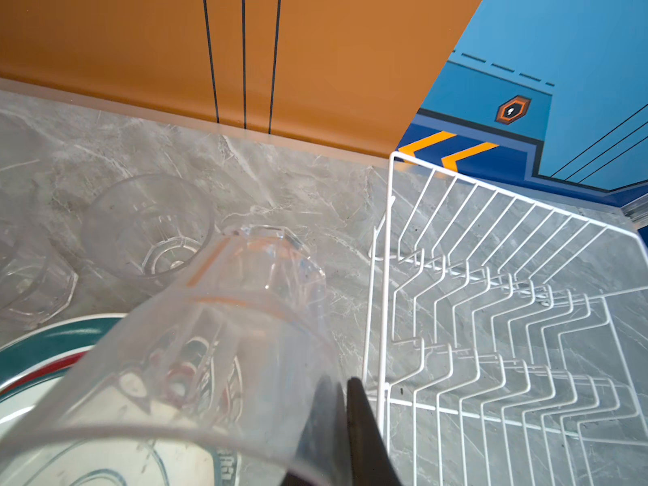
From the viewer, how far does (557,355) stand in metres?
0.35

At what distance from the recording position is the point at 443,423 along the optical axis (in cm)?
28.1

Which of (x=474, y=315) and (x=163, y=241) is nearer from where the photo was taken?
(x=163, y=241)

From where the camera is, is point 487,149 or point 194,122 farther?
point 487,149

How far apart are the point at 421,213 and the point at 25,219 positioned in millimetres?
447

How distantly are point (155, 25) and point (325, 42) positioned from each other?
184mm

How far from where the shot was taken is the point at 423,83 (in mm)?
347

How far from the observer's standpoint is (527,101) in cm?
36.5

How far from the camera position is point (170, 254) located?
0.29 m

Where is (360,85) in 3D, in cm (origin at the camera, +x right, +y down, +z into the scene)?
(4.8, -19.4, 35.3)

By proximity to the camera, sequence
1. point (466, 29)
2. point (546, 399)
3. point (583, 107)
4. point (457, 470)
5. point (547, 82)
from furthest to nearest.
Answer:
point (583, 107) > point (547, 82) > point (546, 399) > point (466, 29) > point (457, 470)

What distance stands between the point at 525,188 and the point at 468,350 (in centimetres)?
37.5

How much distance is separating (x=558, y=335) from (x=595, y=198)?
382mm

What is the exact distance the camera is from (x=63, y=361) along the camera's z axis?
0.679ft

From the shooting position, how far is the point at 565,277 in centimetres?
41.4

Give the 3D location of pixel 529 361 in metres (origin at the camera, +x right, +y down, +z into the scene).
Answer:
(0.264, 0.142, 0.336)

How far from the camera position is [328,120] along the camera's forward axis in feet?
1.31

